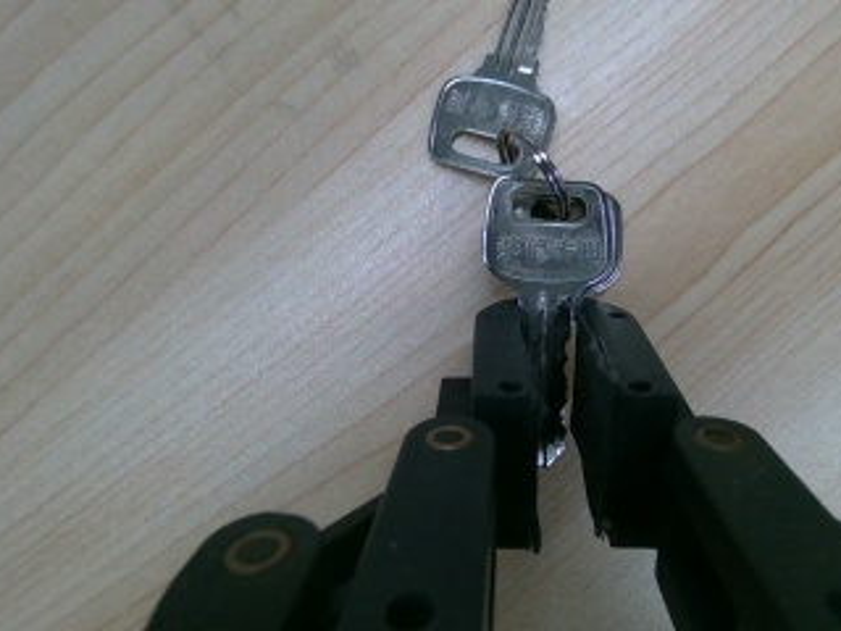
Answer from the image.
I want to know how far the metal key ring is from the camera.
The photo places the metal key ring at a depth of 11.4cm.
